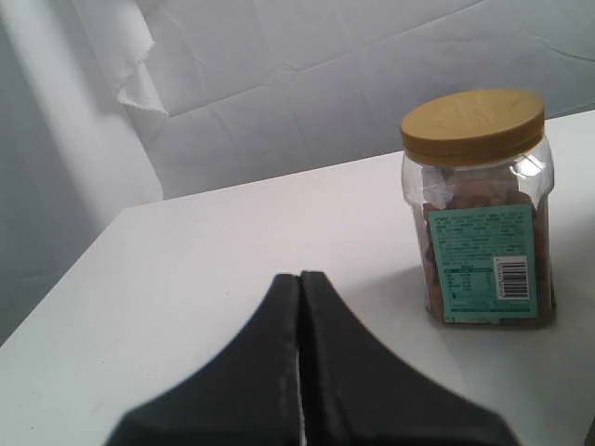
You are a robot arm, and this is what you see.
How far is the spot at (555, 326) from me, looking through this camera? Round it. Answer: Roughly 33 cm.
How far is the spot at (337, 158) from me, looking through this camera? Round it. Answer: Roughly 84 cm.
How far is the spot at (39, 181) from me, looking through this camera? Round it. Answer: Roughly 80 cm.
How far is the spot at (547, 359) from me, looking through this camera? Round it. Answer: Roughly 31 cm.
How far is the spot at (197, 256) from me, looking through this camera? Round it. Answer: Roughly 55 cm.
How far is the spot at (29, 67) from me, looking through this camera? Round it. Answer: Roughly 69 cm.
